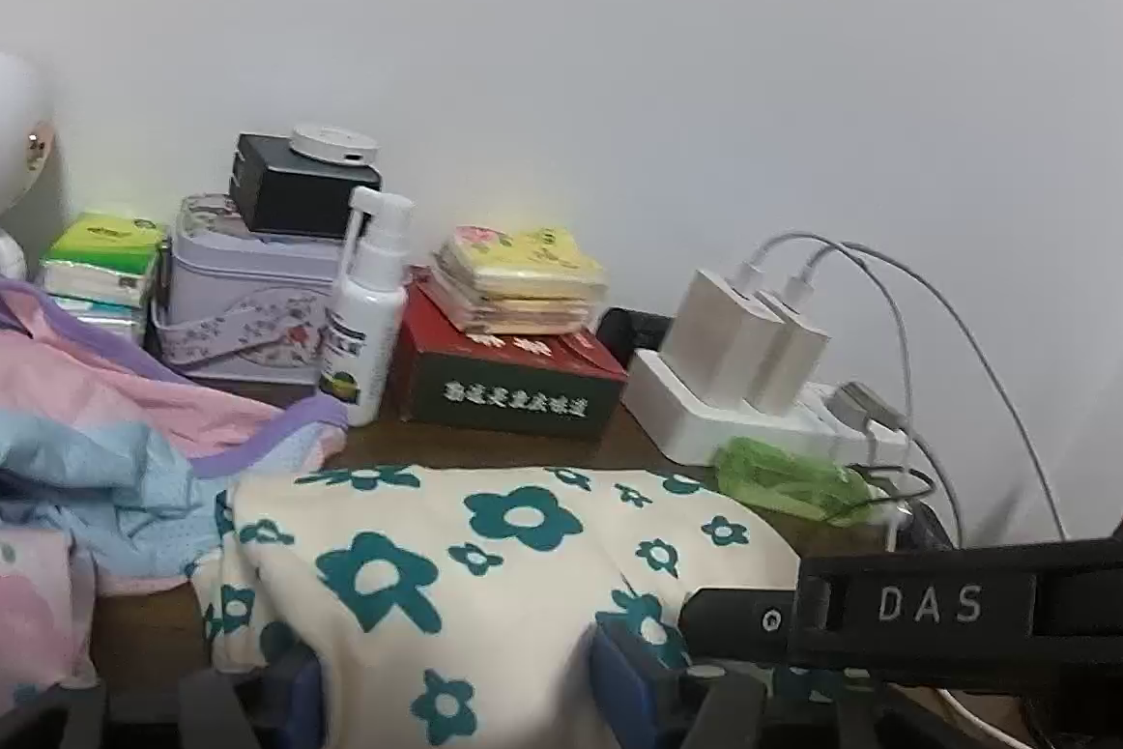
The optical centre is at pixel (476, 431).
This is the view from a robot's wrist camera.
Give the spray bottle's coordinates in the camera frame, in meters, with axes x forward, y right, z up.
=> 0.258, -0.038, 0.059
